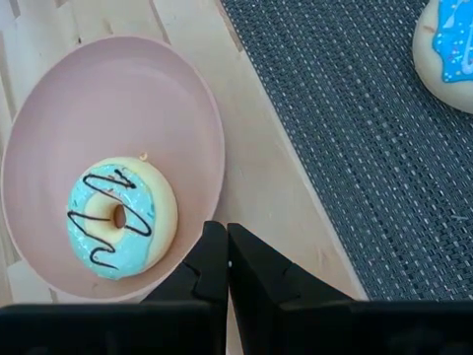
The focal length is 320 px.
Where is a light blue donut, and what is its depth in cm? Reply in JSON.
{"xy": [116, 261], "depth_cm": 20.7}
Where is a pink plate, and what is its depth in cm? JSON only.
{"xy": [120, 103], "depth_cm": 25.6}
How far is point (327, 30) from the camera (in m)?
0.208
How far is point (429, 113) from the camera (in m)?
0.182
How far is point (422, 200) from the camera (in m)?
0.177
